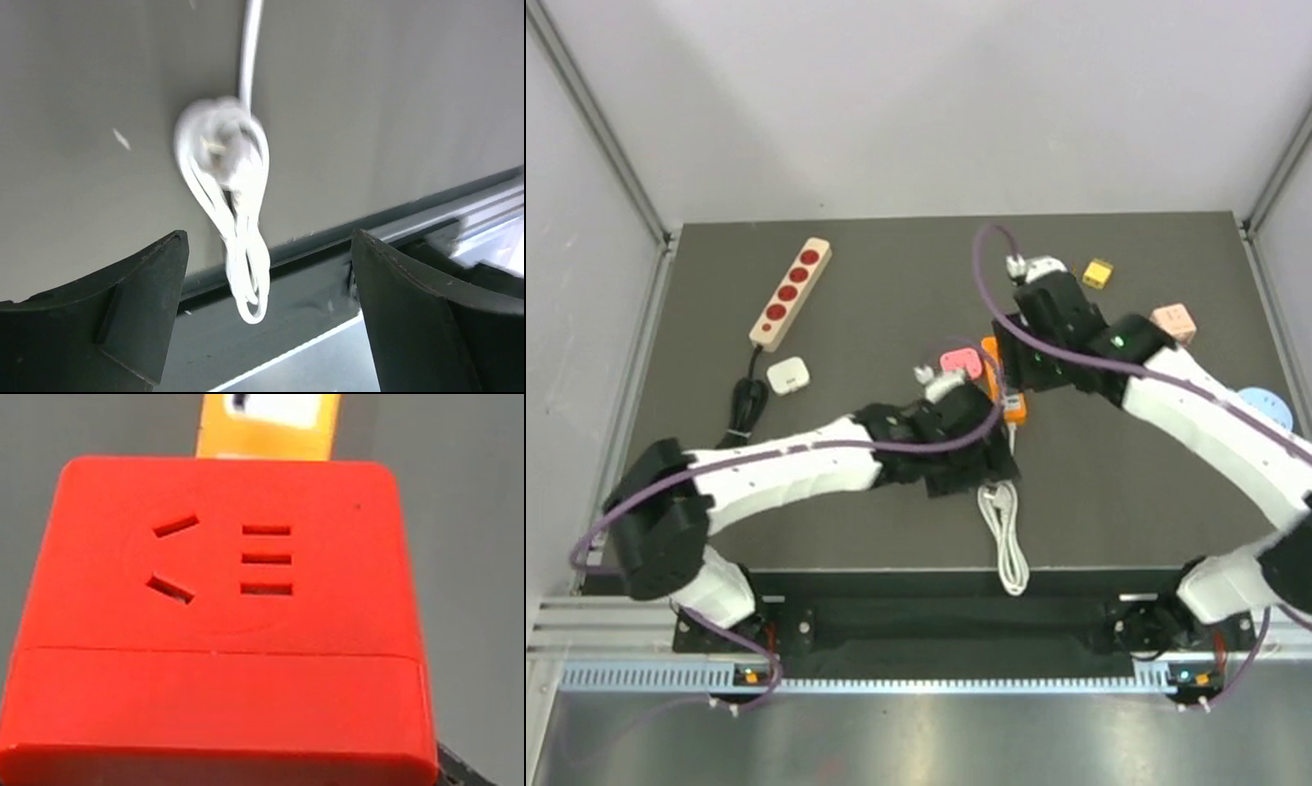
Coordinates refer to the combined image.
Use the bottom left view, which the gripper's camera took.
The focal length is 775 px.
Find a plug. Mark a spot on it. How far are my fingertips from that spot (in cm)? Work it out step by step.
Where the fingertips would meet: at (223, 730), depth ≈ 14.9 cm
Plug: at (213, 658), depth ≈ 10.7 cm
Ahead = object depth - fingertip depth = 10.7 - 14.9 = -4.2 cm
Right of the fingertips ≈ 0.0 cm
Down from the fingertips ≈ -1.5 cm
Distance = √(ahead² + right² + down²) = √((-4.2)² + 0.0² + (-1.5)²) = 4.5 cm
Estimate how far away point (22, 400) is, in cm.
31.9
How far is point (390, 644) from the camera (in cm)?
10.9
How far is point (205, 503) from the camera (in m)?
0.126
